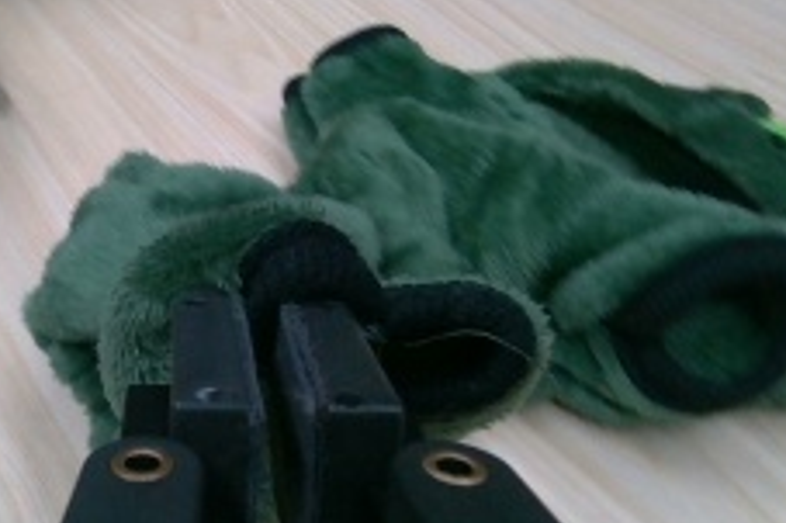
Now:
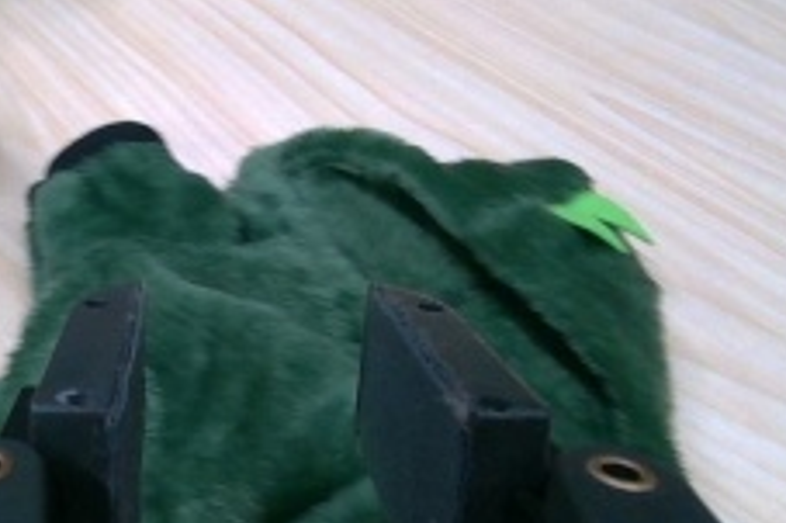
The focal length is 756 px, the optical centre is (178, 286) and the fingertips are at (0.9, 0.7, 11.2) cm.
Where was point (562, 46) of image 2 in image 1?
[725, 36]
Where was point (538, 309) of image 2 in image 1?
[740, 179]
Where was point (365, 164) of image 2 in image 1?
[574, 85]
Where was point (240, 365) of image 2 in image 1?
[526, 166]
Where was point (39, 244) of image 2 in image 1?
[308, 111]
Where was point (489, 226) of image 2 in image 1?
[700, 117]
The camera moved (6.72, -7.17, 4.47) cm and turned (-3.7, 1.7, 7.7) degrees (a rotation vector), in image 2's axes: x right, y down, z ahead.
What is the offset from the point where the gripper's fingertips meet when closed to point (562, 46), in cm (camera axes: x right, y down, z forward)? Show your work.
Same point in image 1: (725, 36)
Lens distortion: small
Without the rotation = (725, 36) rotated by (3.7, -1.7, -7.7) degrees = (664, -84)
Shift in y = -84 - 46 = -130 px
Pixels from centre = -84 - 286 = -370 px
Depth = (focal length * move down - pixels from centre * move ahead) / shift = (756 * (-7.17) - (-370) * 4.47) / (-130) = (-5420.52 - (-1653.9)) / (-130) = -3766.62 / (-130) = 29.0 cm
Right of the camera ~ 14.9 cm
Down from the camera ~ -9.3 cm
Offset = (right, down, depth) - fingertips = (14.9, -9.3, 29.0) - (0.9, 0.7, 11.2) = (14.0, -10.0, 17.8) cm
If I closed now, would that point be between the fingertips? no
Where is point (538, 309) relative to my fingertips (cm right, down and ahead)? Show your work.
Same point in image 1: (740, 179)
Lens distortion: small
Without the rotation = (740, 179) rotated by (3.7, -1.7, -7.7) degrees = (691, 59)
Shift in y = 59 - 309 = -250 px
Pixels from centre = 59 - 286 = -227 px
Depth = (focal length * move down - pixels from centre * move ahead) / shift = (756 * (-7.17) - (-227) * 4.47) / (-250) = (-5420.52 - (-1014.69)) / (-250) = -4405.83 / (-250) = 17.6 cm
Right of the camera = (x - centre x) * depth / focal length = (538 - 178) * 17.6 / 756 = 8.4 cm
Down from the camera = (y - centre y) * depth / focal length = (309 - 286) * 17.6 / 756 = 0.5 cm
Offset = (right, down, depth) - fingertips = (8.4, 0.5, 17.6) - (0.9, 0.7, 11.2) = (7.5, -0.2, 6.4) cm
If I closed now, would that point be between the fingertips? no
